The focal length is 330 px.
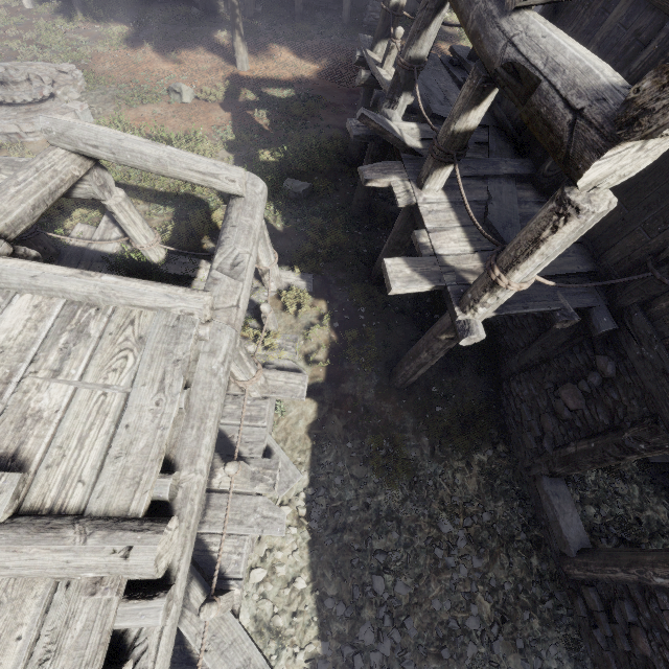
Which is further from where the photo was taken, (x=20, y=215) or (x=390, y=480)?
(x=390, y=480)

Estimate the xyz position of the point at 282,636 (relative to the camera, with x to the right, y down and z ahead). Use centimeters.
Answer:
(-83, 482, 535)

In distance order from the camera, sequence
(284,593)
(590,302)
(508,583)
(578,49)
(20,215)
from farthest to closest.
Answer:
(508,583) → (284,593) → (590,302) → (20,215) → (578,49)

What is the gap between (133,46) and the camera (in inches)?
520

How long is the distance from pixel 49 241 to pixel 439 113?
8102 mm

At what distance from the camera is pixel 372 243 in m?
8.25

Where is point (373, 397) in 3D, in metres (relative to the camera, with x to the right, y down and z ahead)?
(0.77, 1.25, 6.61)

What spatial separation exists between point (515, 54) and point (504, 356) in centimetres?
496

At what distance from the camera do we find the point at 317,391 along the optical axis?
6.54 meters

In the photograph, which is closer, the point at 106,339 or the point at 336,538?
the point at 106,339

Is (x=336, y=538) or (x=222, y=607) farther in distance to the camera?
(x=336, y=538)

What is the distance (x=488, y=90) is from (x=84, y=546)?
5.81 metres

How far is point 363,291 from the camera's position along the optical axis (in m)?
7.25

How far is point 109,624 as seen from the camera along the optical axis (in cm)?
228

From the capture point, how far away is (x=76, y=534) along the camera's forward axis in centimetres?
235

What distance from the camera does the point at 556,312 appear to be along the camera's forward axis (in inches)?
177

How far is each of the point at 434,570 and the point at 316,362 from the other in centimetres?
427

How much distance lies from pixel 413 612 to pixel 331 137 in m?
12.2

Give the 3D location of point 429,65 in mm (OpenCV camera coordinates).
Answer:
(2253, -6409, 7965)

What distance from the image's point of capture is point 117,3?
14.6 m

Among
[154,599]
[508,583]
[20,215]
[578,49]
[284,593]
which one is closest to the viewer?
[154,599]

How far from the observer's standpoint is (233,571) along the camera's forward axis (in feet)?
15.0

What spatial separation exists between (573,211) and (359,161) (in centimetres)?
847
